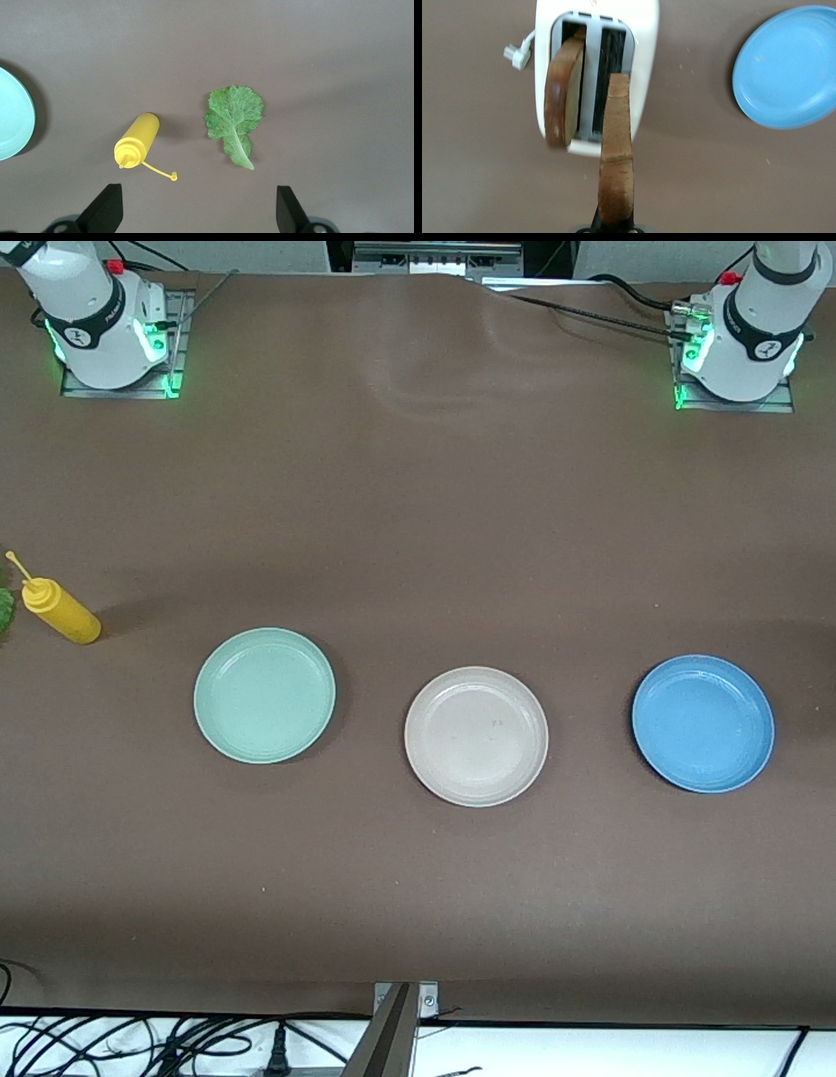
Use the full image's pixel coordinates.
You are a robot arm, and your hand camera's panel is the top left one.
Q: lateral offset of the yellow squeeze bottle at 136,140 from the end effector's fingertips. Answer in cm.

10.9 cm left

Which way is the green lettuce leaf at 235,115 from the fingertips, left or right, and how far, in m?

0.046 m right

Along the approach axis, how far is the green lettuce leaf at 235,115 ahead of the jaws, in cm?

~35.0 cm

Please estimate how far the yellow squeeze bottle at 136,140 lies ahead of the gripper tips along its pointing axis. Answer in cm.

~22.6 cm

